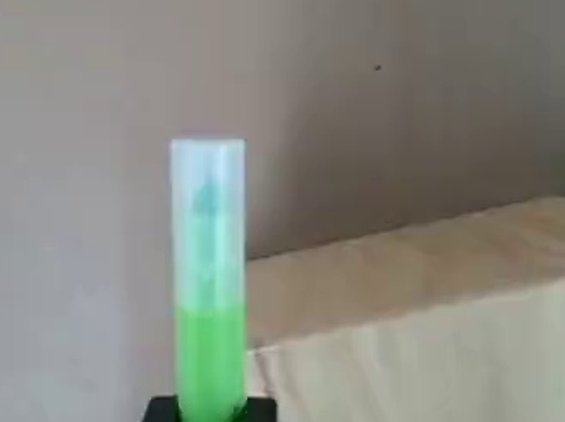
> What is the depth value of the green stick at pixel (210, 223)? A rough figure will do.
~143 millimetres
> Next, the distance between point (102, 30) and the green stick at pixel (210, 223). A rough figure will do.
~359 millimetres
> Tell me the distance from the viewpoint to point (404, 405). A rough figure will do.
~288 millimetres
> How far off is point (107, 160) from whoever took this picture? A rough figure will do.
~467 millimetres
> If I drew a straight line from point (514, 355) to point (404, 405), how long would it be? A rough figure will do.
~52 millimetres
